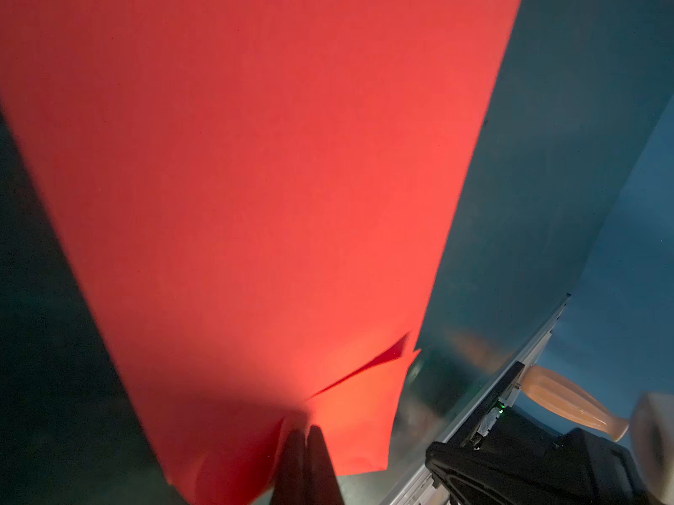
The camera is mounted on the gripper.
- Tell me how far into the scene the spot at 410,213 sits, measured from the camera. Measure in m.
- 0.080 meters.
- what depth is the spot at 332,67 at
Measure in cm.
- 4.9 centimeters.
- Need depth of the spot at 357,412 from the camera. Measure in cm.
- 11.4 centimeters.
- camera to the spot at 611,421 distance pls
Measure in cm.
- 45.3 centimeters.
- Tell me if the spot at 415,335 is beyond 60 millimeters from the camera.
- Yes.
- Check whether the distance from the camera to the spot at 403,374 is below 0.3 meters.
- Yes.
